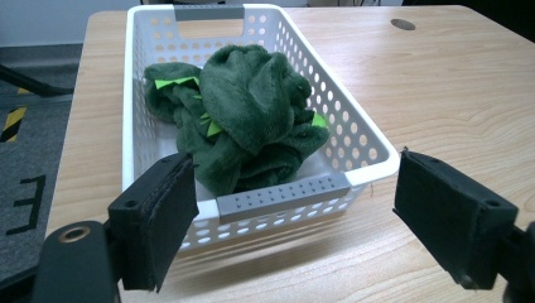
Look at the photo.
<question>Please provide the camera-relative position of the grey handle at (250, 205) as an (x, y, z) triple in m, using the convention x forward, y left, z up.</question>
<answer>[0.149, 0.009, -0.029]</answer>
